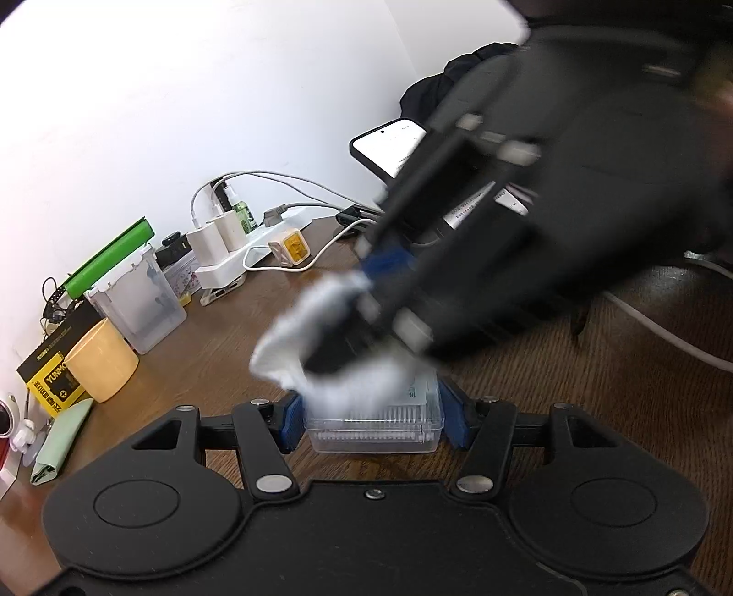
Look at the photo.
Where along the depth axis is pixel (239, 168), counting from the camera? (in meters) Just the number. 0.723
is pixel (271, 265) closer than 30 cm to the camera no
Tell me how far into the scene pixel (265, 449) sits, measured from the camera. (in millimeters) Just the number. 77
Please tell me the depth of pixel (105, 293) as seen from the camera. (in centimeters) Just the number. 39.7
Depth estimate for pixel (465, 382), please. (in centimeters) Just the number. 19.3
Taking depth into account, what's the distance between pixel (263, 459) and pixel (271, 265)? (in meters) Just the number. 0.457
